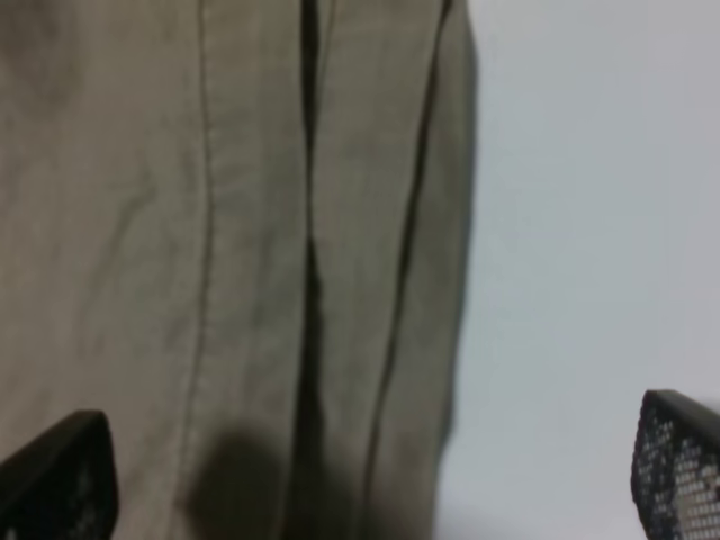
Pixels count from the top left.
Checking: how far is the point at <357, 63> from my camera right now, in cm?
roughly 14.5cm
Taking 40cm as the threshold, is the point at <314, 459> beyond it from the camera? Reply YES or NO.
NO
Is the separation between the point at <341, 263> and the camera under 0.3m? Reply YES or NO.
YES
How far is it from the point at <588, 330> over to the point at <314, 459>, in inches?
roughly 2.5in
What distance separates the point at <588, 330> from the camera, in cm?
roughly 13.7cm
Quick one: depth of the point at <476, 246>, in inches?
roughly 5.6in
